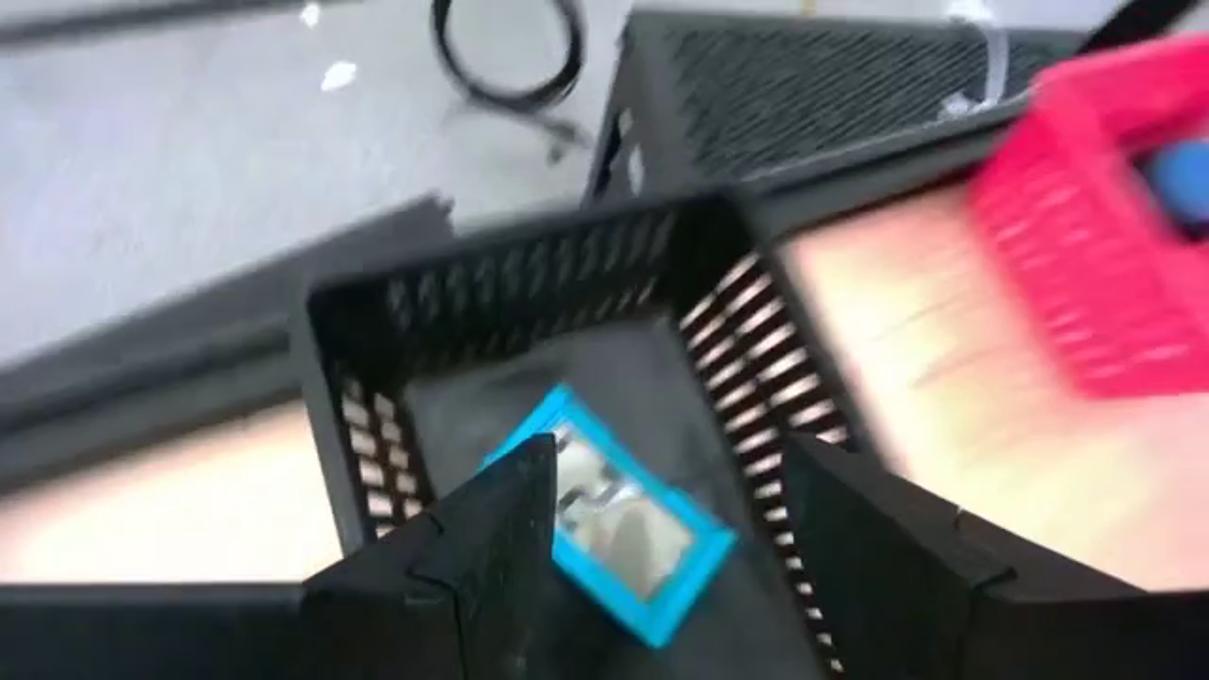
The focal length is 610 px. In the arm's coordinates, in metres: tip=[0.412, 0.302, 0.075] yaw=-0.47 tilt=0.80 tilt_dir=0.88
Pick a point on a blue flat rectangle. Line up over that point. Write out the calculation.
Blue flat rectangle: pixel (614, 520)
Spot straight below the gripper: (606, 503)
Gap right in the picture ≈ 0.002 m
Gap up in the picture ≈ -0.004 m
Picture right, in the arm's axes = (cos(yaw), sin(yaw)) = (cos(-0.47), sin(-0.47)) = (0.892, -0.453)
Picture up, in the arm's axes = (-sin(yaw), cos(yaw)) = (0.453, 0.892)
Move = gap right · picture right + gap up · picture up = 0.002 · (0.892, -0.453) + (-0.004) · (0.453, 0.892) = (0.000, -0.004) m
Goal = tip + move = (0.412, 0.302) + (0.000, -0.004) = (0.412, 0.298) m
Distance to move = √(0.000² + (-0.004)²) = 0.004 m
Lined up before the move (within 0.02 m)? 0.004 < 0.02, so yes
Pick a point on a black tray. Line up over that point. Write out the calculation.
Black tray: pixel (378, 310)
Spot straight below the gripper: (606, 503)
Gap right in the picture ≈ -0.057 m
Gap up in the picture ≈ 0.036 m
Picture right, in the arm's axes = (cos(yaw), sin(yaw)) = (cos(-0.47), sin(-0.47)) = (0.892, -0.453)
Picture up, in the arm's axes = (-sin(yaw), cos(yaw)) = (0.453, 0.892)
Move = gap right · picture right + gap up · picture up = -0.057 · (0.892, -0.453) + 0.036 · (0.453, 0.892) = (-0.035, 0.058) m
Goal = tip + move = (0.412, 0.302) + (-0.035, 0.058) = (0.377, 0.360) m
Distance to move = √((-0.035)² + 0.058²) = 0.068 m
Lined up before the move (within 0.02 m)? 0.068 ≥ 0.02, so no
